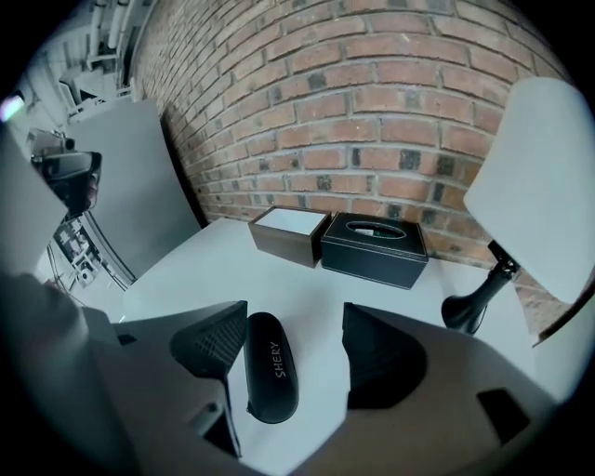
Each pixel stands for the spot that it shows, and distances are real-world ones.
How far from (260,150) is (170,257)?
58.0 centimetres

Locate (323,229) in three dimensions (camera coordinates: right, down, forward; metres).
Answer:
(0.067, -0.014, 0.338)

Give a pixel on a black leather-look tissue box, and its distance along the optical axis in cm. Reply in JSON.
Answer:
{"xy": [375, 245], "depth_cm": 23.6}

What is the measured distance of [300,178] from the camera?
1.211 ft

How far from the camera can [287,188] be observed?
0.411 m

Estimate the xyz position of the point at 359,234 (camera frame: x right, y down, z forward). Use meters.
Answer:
(0.126, 0.000, 0.268)

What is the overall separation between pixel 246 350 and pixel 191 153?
2.759 feet

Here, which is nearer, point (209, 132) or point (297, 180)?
point (297, 180)

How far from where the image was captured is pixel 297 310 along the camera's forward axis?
25.5cm

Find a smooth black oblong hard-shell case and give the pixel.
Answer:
[270, 368]

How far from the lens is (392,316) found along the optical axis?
2.33 inches

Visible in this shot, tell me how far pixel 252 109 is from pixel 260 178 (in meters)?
0.214

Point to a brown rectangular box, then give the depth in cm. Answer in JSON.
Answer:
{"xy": [289, 232], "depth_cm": 31.3}

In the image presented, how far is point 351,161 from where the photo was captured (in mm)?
281

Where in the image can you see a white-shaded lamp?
(530, 186)

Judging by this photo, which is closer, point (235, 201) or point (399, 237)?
point (399, 237)

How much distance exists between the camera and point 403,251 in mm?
212

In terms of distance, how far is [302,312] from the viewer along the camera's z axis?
0.819 ft

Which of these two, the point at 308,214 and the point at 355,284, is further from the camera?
the point at 308,214

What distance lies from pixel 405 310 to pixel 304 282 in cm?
21.7

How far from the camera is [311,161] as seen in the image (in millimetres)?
327
